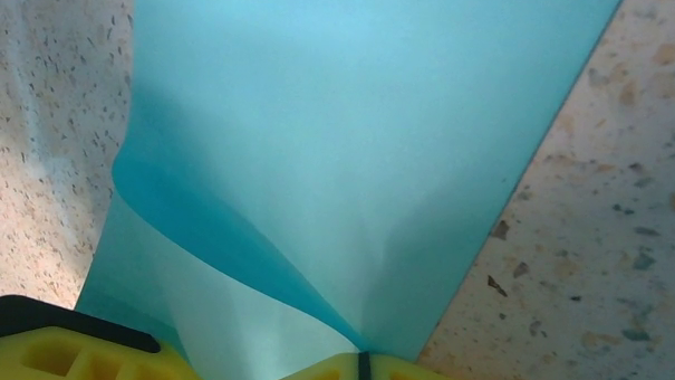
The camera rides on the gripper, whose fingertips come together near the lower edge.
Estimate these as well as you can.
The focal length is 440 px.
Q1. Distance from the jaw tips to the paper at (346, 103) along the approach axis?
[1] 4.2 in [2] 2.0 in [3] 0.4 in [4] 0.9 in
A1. [3] 0.4 in

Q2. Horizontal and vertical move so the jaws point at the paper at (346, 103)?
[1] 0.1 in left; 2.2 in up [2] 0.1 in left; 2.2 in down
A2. [1] 0.1 in left; 2.2 in up

